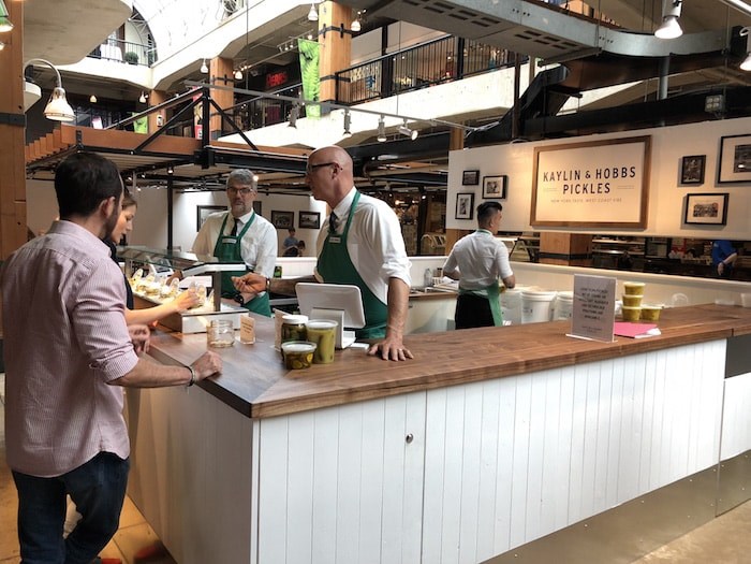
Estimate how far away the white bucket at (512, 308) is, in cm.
578.1
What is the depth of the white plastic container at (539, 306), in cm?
523.8
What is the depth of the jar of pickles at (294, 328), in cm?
216.2
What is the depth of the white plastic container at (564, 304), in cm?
507.0
